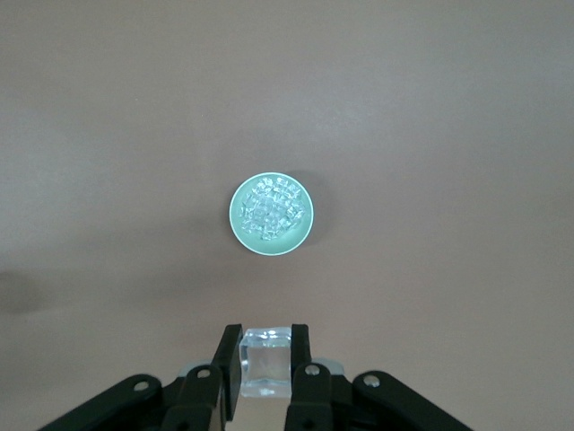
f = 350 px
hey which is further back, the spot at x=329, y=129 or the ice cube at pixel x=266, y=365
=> The spot at x=329, y=129, by depth.
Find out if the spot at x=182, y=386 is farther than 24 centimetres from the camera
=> no
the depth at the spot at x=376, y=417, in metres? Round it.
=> Close to 0.10 metres.
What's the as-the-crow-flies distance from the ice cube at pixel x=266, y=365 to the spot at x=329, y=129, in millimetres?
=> My estimate is 487 millimetres.
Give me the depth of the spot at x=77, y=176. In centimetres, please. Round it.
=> Estimated at 59 centimetres.
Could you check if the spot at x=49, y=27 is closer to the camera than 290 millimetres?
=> no
